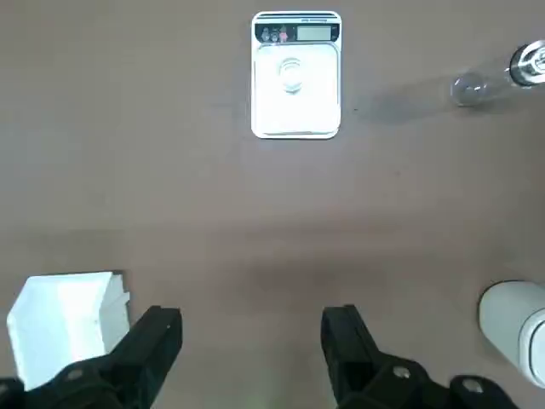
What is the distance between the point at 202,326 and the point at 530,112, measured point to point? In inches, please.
approx. 28.1 in

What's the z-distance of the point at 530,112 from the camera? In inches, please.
approx. 22.2 in

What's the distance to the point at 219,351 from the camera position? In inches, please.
approx. 25.8 in

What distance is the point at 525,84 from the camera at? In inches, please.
approx. 16.5 in

